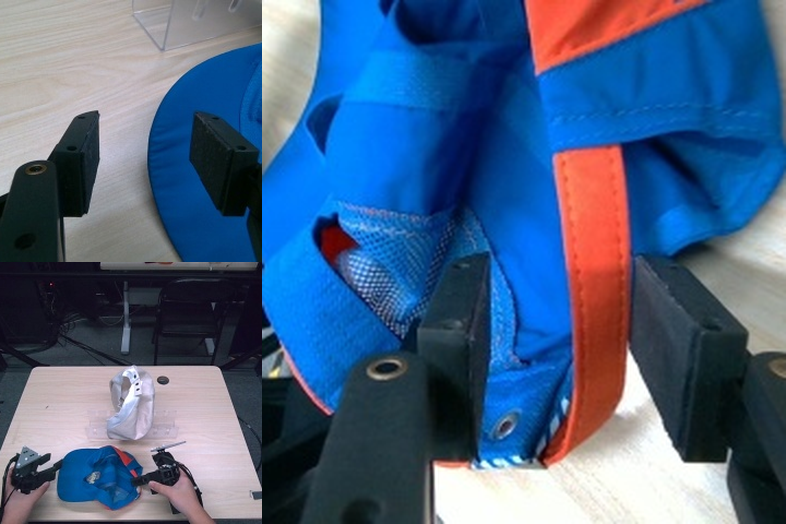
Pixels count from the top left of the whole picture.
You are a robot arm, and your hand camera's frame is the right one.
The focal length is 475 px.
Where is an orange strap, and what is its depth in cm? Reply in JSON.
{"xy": [594, 271], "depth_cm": 8.9}
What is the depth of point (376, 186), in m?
0.14
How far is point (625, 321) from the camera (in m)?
0.09
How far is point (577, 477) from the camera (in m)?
0.13
